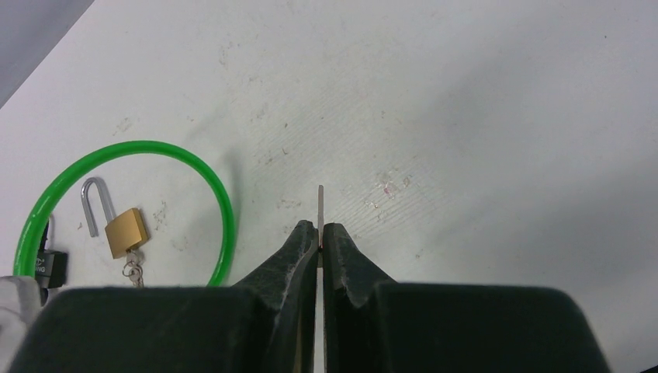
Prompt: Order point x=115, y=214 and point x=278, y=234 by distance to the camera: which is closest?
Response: point x=278, y=234

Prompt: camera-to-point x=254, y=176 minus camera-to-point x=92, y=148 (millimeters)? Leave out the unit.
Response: -101

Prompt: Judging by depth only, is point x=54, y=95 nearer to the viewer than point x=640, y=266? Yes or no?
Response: no

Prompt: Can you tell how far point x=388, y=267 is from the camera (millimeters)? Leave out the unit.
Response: 316

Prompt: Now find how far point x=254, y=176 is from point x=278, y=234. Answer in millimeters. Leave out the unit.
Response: 71

